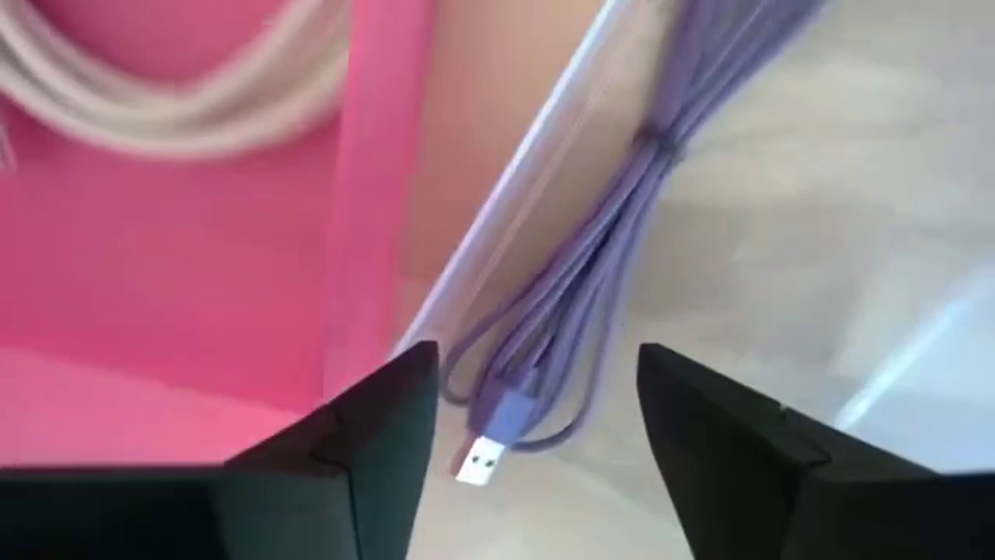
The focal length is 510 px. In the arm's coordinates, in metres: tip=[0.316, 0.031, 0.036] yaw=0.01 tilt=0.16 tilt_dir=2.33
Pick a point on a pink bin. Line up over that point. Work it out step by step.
Pink bin: at (198, 274)
Going straight down, the gripper lands at: (546, 309)
Gap right in the picture ≈ -0.114 m
Gap up in the picture ≈ 0.005 m
Picture right, in the arm's axes = (cos(yaw), sin(yaw)) = (cos(0.01), sin(0.01)) = (1.000, 0.010)
Picture up, in the arm's axes = (-sin(yaw), cos(yaw)) = (-0.010, 1.000)
Move = gap right × picture right + gap up × picture up = -0.114 × (1.000, 0.010) + 0.005 × (-0.010, 1.000) = (-0.114, 0.004) m
Goal = tip + move = (0.316, 0.031) + (-0.114, 0.004) = (0.202, 0.035) m
Distance to move = √((-0.114)² + 0.004²) = 0.114 m
Already lined up (within 0.02 m)? 0.114 ≥ 0.02, so no
